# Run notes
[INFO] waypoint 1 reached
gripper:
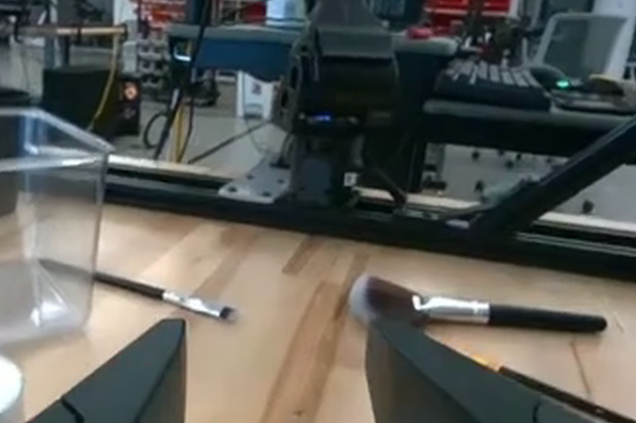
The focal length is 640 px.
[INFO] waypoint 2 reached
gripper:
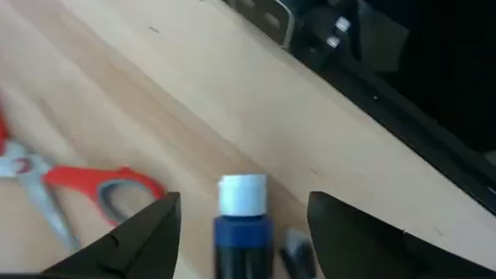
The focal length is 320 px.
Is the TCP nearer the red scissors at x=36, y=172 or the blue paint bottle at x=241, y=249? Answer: blue paint bottle
